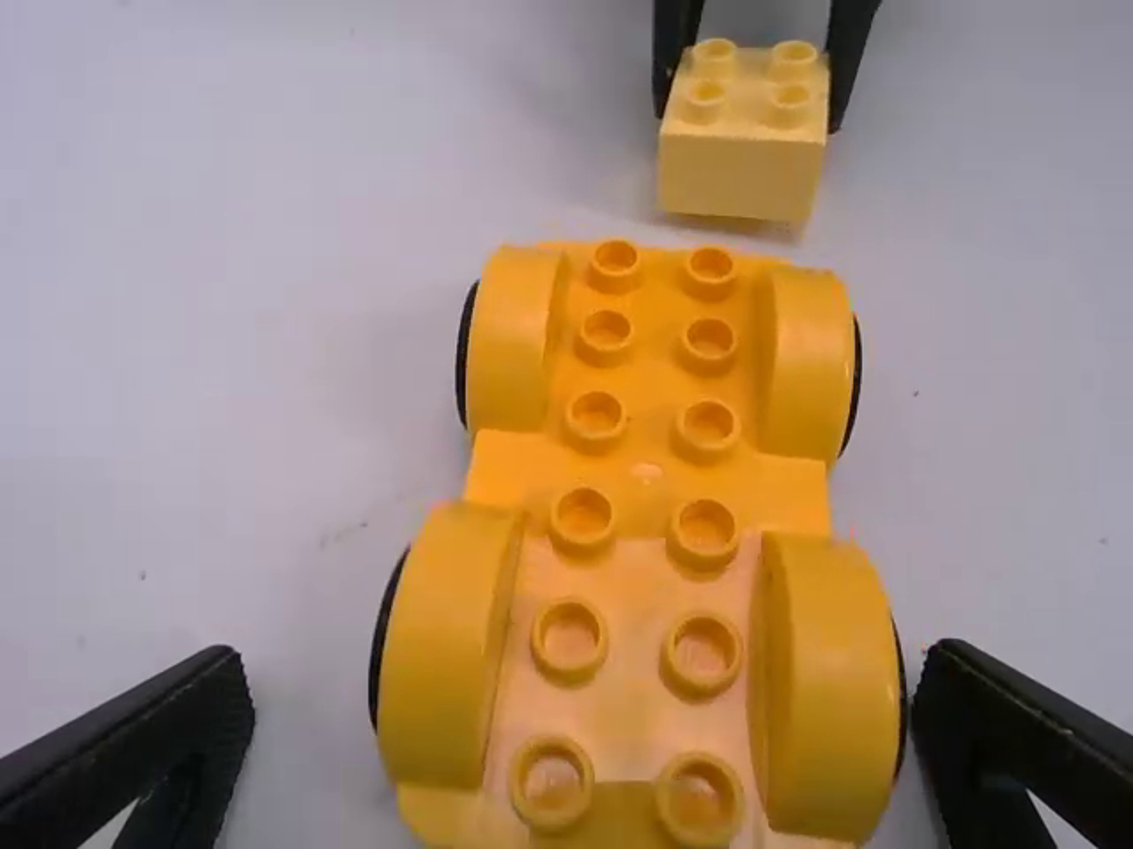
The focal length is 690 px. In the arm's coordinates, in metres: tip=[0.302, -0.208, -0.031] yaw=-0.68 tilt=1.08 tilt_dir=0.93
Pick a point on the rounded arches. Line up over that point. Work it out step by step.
Rounded arches: pixel (829, 681)
Where the gripper would land: (585, 681)
Gap right in the picture ≈ 0.026 m
Gap up in the picture ≈ -0.007 m
Picture right, in the arm's axes = (cos(yaw), sin(yaw)) = (cos(-0.68), sin(-0.68)) = (0.778, -0.629)
Picture up, in the arm's axes = (-sin(yaw), cos(yaw)) = (0.629, 0.778)
Move = gap right × picture right + gap up × picture up = 0.026 × (0.778, -0.629) + (-0.007) × (0.629, 0.778) = (0.016, -0.022) m
Target = tip + move = (0.302, -0.208) + (0.016, -0.022) = (0.318, -0.230) m
Distance to move = √(0.016² + (-0.022)²) = 0.027 m
Already lined up (within 0.02 m)? 0.027 ≥ 0.02, so no
